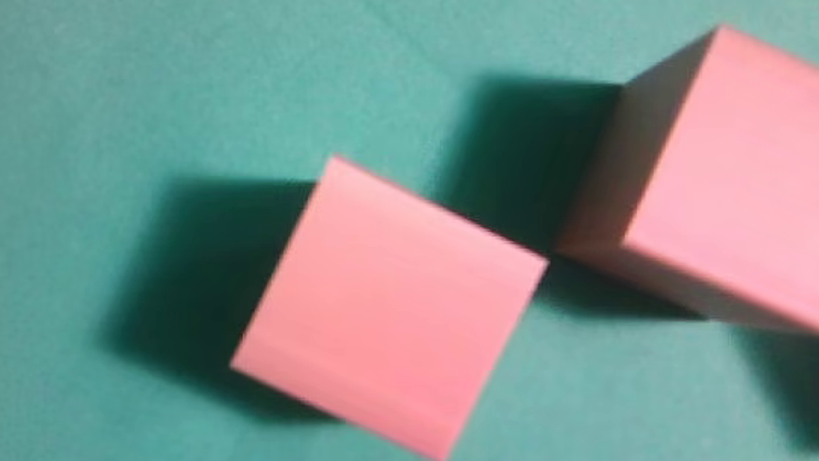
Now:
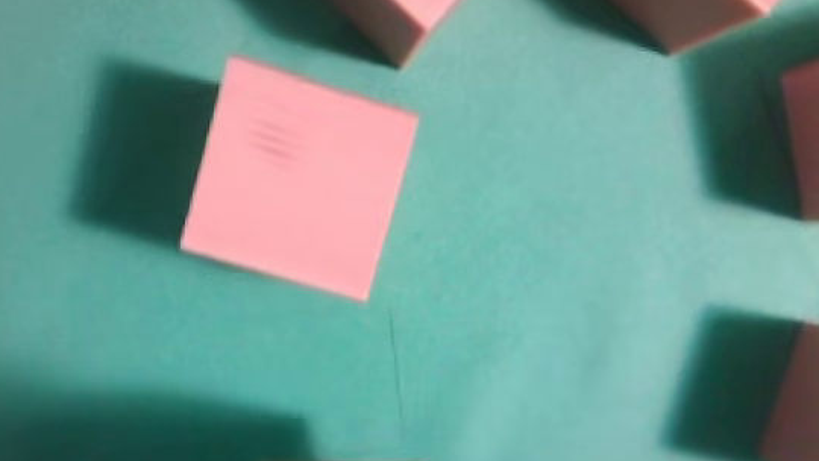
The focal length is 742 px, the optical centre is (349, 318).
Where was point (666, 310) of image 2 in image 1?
out of view
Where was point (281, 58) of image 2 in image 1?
[277, 445]
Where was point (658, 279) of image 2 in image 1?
out of view
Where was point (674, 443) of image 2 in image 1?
out of view
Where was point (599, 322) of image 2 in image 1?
out of view
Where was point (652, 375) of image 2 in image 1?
out of view
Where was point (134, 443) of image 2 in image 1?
out of view
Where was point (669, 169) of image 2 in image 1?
[747, 433]
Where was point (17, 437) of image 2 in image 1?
out of view
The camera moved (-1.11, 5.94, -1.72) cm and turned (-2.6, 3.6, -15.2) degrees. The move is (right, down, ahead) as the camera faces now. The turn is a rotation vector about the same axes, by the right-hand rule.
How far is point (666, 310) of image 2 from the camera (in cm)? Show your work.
In image 1: out of view, so can't triangulate
Estimated depth ≈ 15.2 cm
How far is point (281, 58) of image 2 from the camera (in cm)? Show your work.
In image 1: (277, 445)
Lens distortion: small
Corrected for the turn = (277, 445) rotated by (2.6, -3.6, 15.2) degrees = (204, 382)
Disparity in y = 382 − 58 = 324 px
Pixels from centre = 382 − 318 = 64 px
Depth = (focal length × move down − pixels from centre × move ahead) / disparity = (742 × 5.94 − 64 × (-1.72)) / 324 = (4407.48 − (-110.08)) / 324 = 4517.56 / 324 = 13.9 cm
